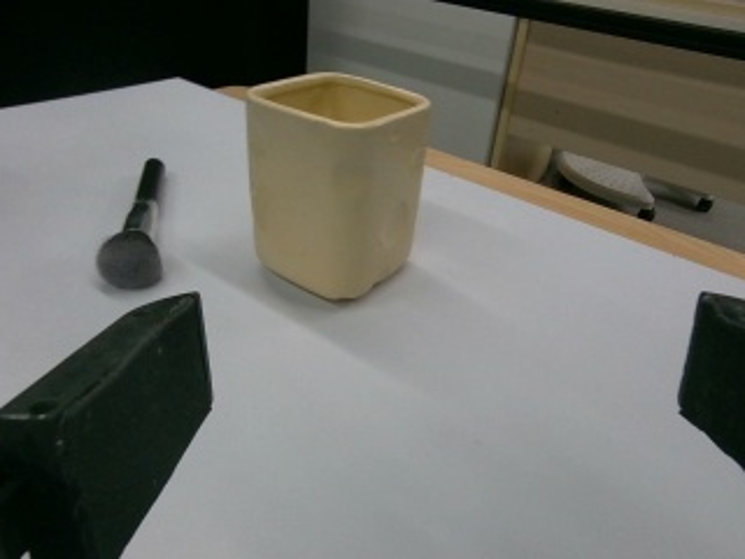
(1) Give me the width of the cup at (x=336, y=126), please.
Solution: The physical width of the cup at (x=336, y=126) comes out to 0.095m.
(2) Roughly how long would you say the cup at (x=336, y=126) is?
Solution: The estimated length of the cup at (x=336, y=126) is 0.137m.
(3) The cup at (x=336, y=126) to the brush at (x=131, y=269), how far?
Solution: The real-world distance between the cup at (x=336, y=126) and the brush at (x=131, y=269) is approximately 0.149m.
